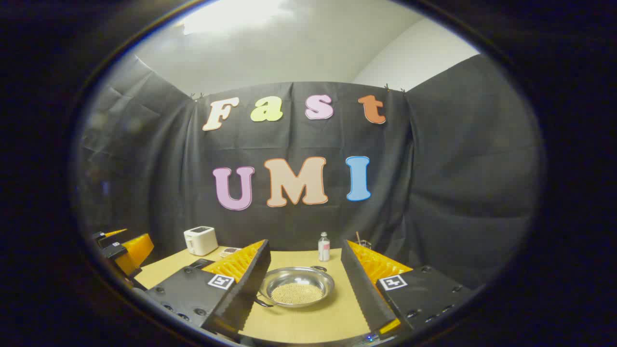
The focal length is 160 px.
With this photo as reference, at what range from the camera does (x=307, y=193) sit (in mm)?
918

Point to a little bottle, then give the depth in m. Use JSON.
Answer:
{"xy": [324, 246], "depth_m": 0.744}

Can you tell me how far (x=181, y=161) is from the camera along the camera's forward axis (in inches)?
32.84

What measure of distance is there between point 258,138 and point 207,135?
402 mm

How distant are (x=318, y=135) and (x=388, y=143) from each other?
480 millimetres

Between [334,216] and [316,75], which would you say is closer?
[334,216]

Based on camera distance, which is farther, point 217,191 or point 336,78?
point 336,78

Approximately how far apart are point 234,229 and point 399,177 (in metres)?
1.186

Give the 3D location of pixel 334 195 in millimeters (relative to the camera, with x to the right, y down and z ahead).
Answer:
(151, 127, 926)

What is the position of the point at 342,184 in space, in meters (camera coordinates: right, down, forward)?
(0.202, 0.048, 0.932)

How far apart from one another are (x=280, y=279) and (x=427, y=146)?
1.189 meters

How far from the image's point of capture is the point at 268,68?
1403 millimetres

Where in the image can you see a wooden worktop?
[308,315]

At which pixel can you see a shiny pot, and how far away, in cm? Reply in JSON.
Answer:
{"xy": [297, 285], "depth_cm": 48.4}

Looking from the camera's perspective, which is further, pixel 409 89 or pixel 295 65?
pixel 295 65

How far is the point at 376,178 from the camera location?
0.940 metres

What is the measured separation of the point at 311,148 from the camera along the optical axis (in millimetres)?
943

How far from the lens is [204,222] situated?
85.1 cm

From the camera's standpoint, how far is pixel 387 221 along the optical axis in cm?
93.3

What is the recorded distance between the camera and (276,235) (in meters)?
0.899
